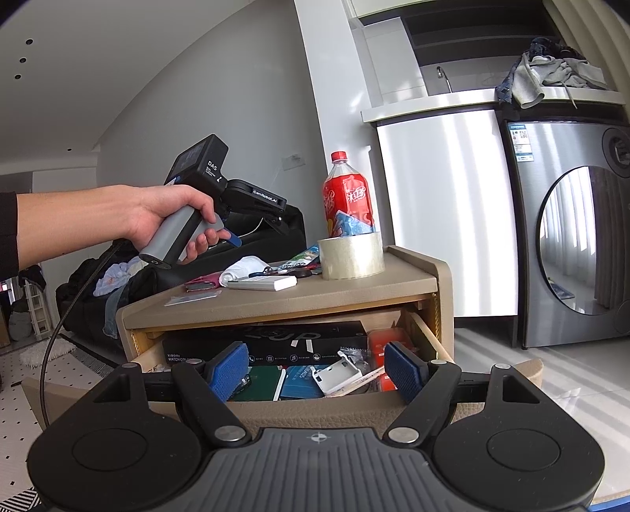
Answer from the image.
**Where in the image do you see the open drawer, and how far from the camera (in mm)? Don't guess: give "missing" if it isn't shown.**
(427, 331), 294 mm

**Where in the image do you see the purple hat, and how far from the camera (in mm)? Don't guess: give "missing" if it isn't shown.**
missing

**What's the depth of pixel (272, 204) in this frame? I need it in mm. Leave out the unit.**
359

